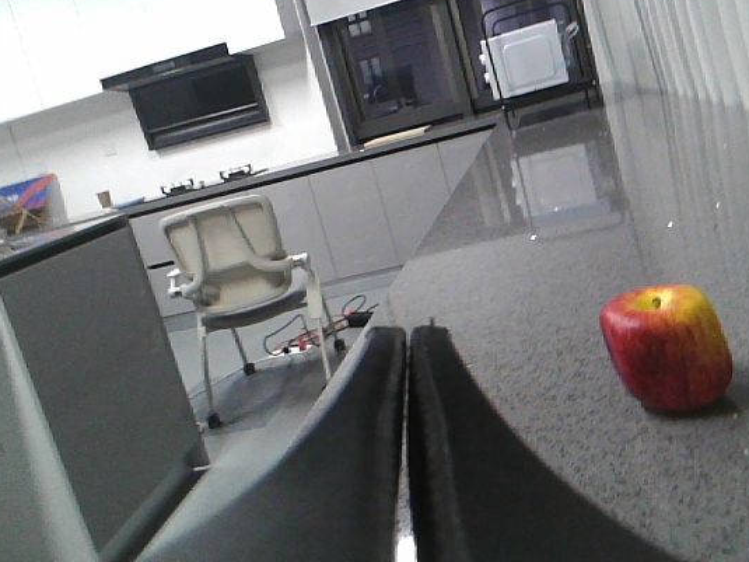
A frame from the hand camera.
The span of the apple at (667, 344) from edge to edge is 2.4 inches.
